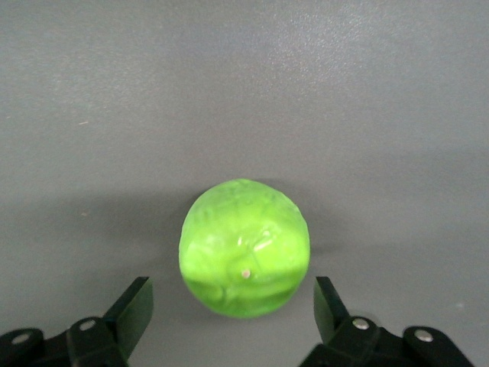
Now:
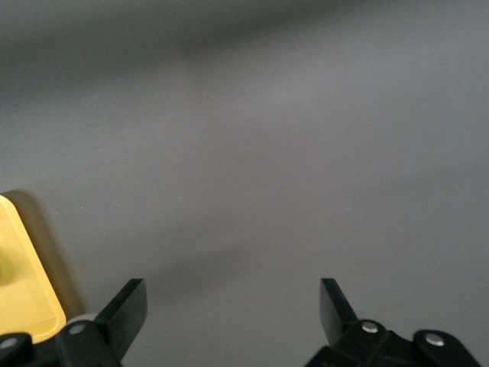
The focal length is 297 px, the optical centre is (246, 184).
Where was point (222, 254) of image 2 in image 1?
[165, 355]
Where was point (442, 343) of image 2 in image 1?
on the gripper
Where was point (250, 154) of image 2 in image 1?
[272, 142]
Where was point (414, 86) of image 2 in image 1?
out of view
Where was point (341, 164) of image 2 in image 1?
[474, 203]
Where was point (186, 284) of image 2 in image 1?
out of view
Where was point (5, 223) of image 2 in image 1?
out of view
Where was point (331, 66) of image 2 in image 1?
out of view
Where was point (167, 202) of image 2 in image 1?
[53, 219]
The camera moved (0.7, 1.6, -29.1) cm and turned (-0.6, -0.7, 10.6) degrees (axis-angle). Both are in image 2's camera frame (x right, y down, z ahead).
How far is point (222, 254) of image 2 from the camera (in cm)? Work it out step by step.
Same point in image 1: (165, 355)
Lens distortion: small
With the camera's turn undone = (165, 355) rotated by (0.6, 0.7, -10.6) degrees = (202, 362)
Disparity in y = 362 - 254 = 108 px
Pixels from centre = 362 - 184 = 178 px
Depth = (focal length · move down - pixels from centre · move ahead) / disparity = (297 · 1.6 - 178 · (-29.1)) / 108 = (475.2 - (-5179.8)) / 108 = 5655 / 108 = 52.4 cm
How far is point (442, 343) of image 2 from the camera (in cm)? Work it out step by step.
Same point in image 1: it moves with the camera, so can't triangulate
Depth by eye ≈ 9.3 cm
